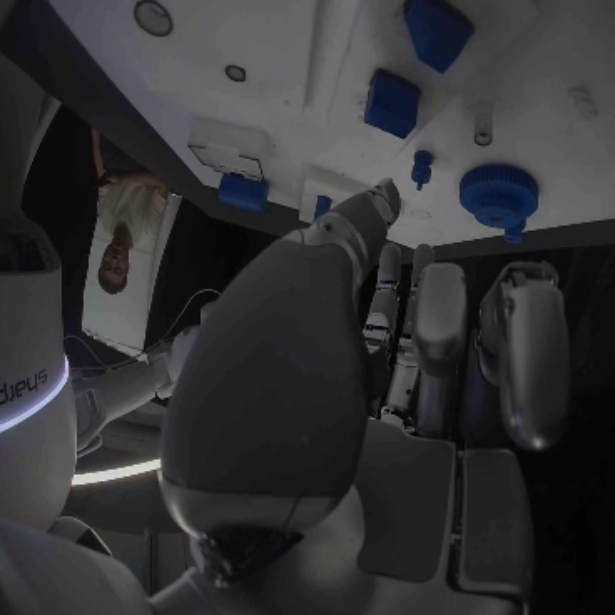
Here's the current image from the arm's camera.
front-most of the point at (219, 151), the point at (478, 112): the point at (478, 112)
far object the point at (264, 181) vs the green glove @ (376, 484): green glove not visible
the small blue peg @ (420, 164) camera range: 126 millimeters
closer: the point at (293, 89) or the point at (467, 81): the point at (467, 81)
